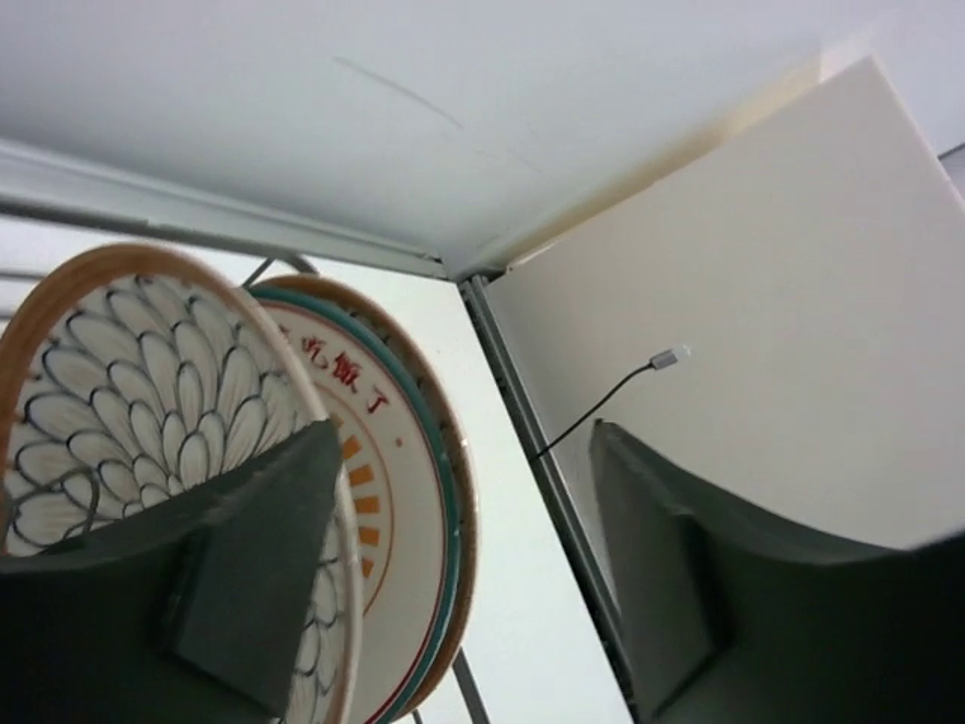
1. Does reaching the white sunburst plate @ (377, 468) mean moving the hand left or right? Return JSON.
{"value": "left"}
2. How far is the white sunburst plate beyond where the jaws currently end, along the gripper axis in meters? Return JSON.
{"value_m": 0.039}
